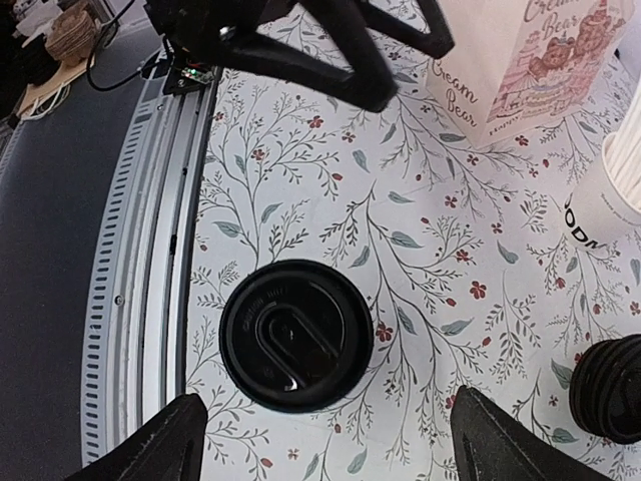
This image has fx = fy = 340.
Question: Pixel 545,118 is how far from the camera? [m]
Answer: The camera is 0.341 metres from pixel 545,118.

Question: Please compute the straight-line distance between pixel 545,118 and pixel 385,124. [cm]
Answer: It comes to 20.6 centimetres.

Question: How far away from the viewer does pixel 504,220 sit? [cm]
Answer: Roughly 31.2 centimetres.

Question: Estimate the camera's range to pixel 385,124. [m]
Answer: Around 0.372 metres.

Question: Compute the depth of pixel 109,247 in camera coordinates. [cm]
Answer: It's about 34.8 centimetres away.

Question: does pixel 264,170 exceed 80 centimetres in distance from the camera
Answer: No

